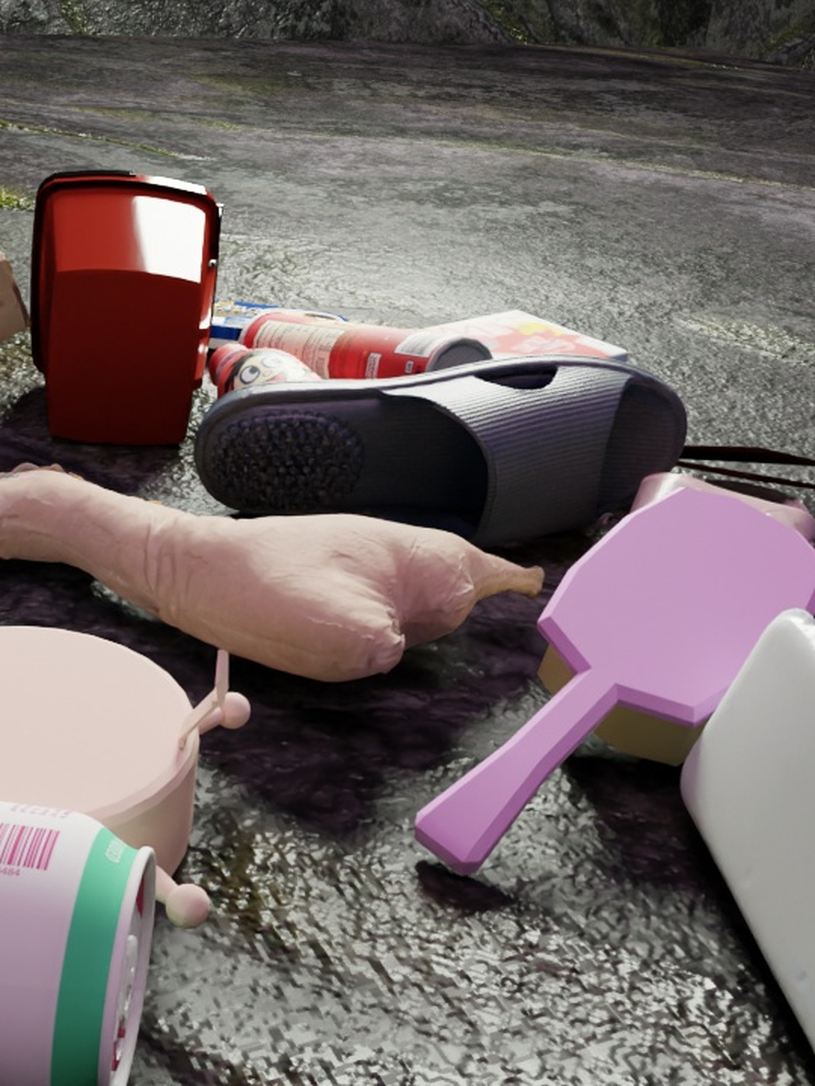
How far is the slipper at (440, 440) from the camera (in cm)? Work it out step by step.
Edge pixels: (201, 483), (686, 433)
Physical span across the view ~ 25.7 cm
Span in pixels = sqrt((686 - 201)**2 + (483 - 433)**2) = 488 px
Focal length ~ 1380 px
Depth = focal length * physical span / span in pixels = 1380 * 25.7 / 488 = 72.7 cm
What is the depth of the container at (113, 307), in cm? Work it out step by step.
Edge pixels: (125, 172), (125, 444)
Physical span across the view ~ 17.5 cm
Span in pixels = 444 - 172 = 272 px
Depth = focal length * physical span / span in pixels = 1380 * 17.5 / 272 = 88.8 cm
